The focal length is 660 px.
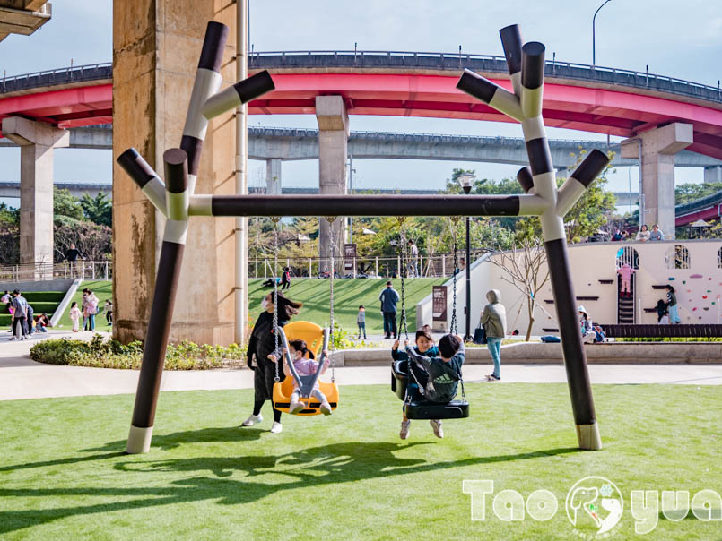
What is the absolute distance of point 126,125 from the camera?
51.7 feet

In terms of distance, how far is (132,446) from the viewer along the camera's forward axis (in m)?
6.43

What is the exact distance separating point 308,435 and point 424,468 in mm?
1865

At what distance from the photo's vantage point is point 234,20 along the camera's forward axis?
16362 mm

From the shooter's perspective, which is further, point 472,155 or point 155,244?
point 472,155

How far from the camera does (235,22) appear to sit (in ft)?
53.7

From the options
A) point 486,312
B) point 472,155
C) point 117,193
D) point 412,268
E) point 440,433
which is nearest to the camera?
point 440,433

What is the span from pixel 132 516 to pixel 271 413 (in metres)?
4.28

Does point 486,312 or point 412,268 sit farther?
point 412,268

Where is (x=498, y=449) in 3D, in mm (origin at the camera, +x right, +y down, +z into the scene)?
(1414, 1845, 6771)

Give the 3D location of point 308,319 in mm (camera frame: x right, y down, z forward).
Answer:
(-2041, 1919, 25751)

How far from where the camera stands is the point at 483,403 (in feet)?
32.4

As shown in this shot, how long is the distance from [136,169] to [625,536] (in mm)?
4976

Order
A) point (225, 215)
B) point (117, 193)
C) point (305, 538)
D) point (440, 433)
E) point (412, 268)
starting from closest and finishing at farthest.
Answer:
point (305, 538) < point (225, 215) < point (440, 433) < point (117, 193) < point (412, 268)

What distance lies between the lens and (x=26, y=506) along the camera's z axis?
4932 mm

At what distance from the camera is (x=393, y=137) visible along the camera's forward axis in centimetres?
6021

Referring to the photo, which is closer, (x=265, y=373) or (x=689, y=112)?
(x=265, y=373)

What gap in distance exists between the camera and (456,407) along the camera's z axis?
658 centimetres

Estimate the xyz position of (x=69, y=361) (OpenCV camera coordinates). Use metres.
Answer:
(-6.76, 2.11, 15.19)

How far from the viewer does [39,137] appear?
45.3 meters

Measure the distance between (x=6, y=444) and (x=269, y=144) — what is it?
179 feet

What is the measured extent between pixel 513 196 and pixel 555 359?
1123 cm

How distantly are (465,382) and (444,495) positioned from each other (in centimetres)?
730
